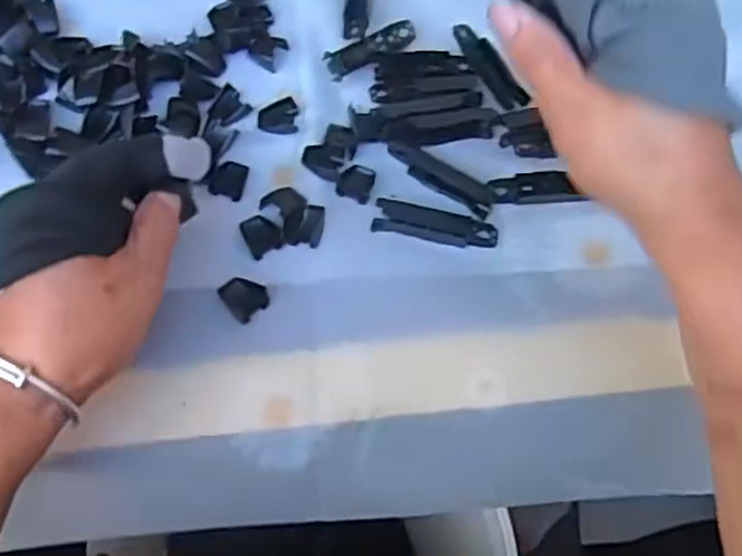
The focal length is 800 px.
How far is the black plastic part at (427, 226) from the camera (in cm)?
42.2
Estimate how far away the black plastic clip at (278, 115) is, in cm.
45.2
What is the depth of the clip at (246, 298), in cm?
39.9
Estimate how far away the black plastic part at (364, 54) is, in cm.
47.0
